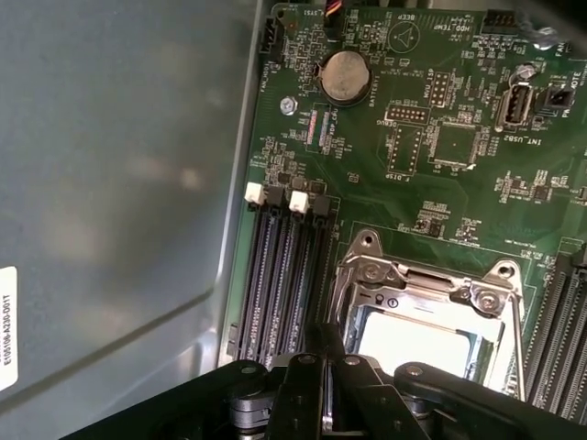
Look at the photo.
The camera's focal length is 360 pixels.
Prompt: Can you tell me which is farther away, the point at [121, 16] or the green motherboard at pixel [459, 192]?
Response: I think the green motherboard at pixel [459, 192].

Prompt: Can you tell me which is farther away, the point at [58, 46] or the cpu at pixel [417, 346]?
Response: I think the cpu at pixel [417, 346].

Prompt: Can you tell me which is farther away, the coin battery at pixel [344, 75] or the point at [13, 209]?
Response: I think the coin battery at pixel [344, 75].

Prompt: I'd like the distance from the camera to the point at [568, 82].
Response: Maybe 13.0 cm.

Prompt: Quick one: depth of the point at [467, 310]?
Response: The point at [467, 310] sits about 14.2 cm away.

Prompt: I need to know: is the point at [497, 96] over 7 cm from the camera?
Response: yes

